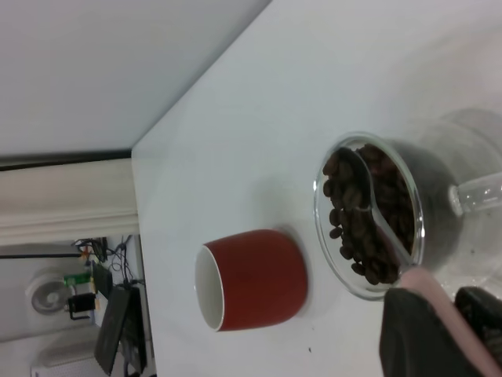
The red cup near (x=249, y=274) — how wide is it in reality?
About 0.113m.

